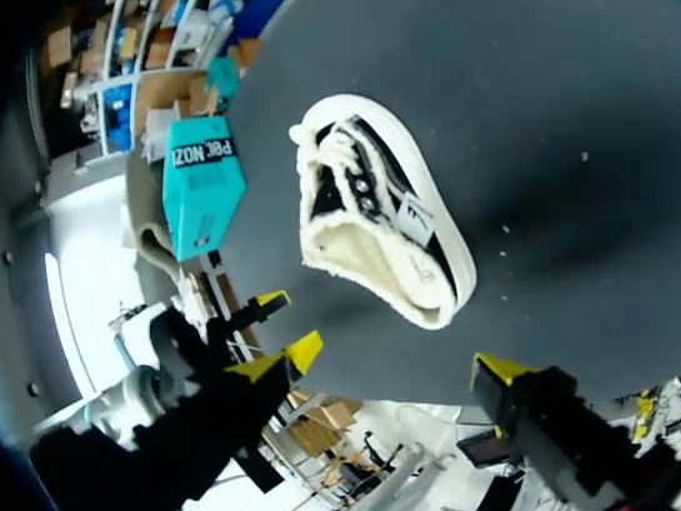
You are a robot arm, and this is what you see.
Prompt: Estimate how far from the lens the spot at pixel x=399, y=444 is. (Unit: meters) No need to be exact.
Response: 1.76m

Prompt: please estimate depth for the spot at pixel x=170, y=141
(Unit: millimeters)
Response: 470mm

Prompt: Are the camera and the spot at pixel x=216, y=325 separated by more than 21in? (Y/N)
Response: N

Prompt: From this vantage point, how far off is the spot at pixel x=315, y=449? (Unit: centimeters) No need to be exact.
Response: 238cm

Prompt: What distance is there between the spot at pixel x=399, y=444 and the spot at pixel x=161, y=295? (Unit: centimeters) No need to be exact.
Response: 283cm

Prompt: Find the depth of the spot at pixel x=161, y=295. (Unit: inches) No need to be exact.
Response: 96in

